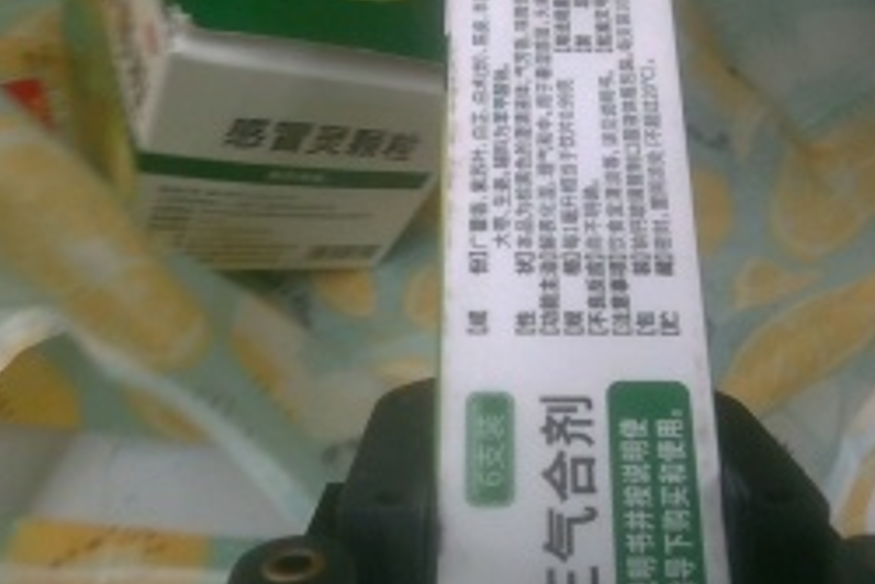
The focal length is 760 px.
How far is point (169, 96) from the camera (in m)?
0.149
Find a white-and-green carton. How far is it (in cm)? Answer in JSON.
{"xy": [572, 501], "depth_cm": 6.7}
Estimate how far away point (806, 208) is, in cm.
21.0
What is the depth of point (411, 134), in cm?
17.5
